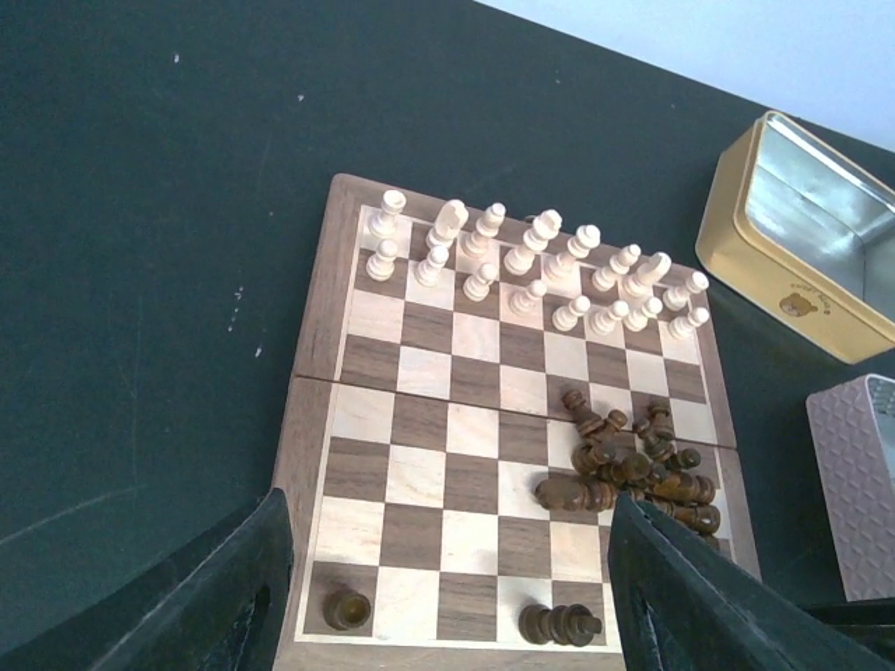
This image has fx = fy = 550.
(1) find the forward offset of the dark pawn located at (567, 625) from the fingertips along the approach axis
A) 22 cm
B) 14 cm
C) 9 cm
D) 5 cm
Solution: C
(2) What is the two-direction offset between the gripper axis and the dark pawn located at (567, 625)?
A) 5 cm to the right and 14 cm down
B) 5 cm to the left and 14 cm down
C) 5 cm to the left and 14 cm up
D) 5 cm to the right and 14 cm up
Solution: A
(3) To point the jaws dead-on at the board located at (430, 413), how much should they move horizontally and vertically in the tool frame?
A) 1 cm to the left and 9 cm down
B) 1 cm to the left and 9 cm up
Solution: A
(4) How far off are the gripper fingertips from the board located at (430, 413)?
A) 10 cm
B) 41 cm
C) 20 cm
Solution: C
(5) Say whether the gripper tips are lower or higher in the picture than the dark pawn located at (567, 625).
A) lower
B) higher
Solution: B
